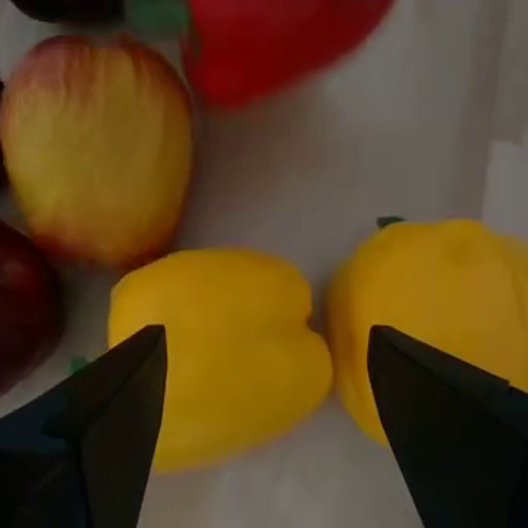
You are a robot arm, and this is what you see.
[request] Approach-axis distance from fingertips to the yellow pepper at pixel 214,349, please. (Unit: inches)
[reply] Looks like 1.4 inches.
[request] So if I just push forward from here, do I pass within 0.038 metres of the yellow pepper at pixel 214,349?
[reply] yes
